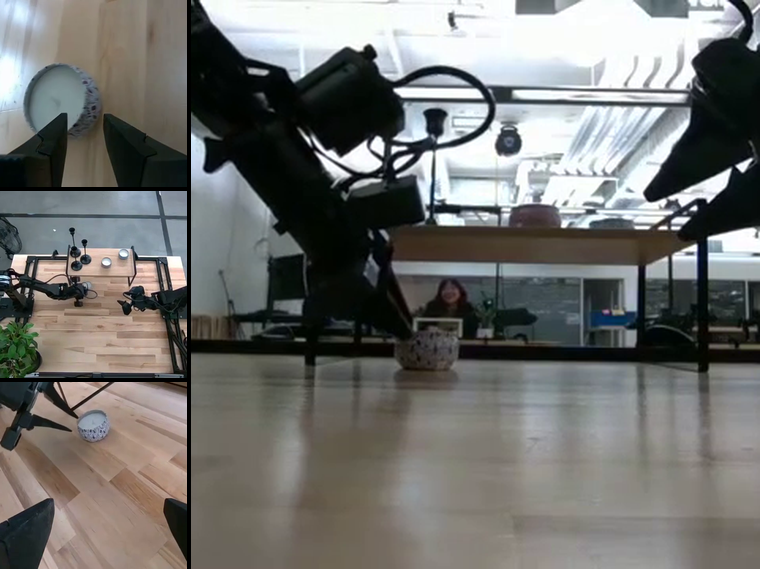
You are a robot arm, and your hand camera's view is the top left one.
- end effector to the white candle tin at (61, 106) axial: 0.9 inches
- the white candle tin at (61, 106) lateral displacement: left 0.7 inches
